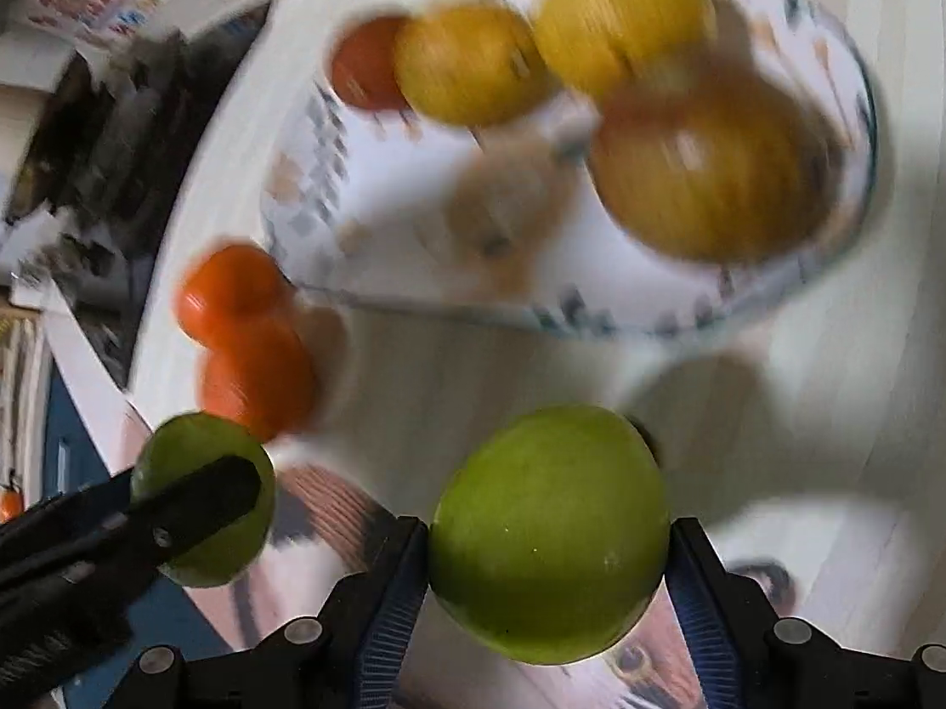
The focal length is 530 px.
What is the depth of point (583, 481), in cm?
9.6
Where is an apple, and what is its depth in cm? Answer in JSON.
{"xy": [551, 524], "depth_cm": 9.3}
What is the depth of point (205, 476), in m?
0.123
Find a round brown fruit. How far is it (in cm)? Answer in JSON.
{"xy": [707, 159], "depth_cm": 10.9}
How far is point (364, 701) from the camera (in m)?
0.065
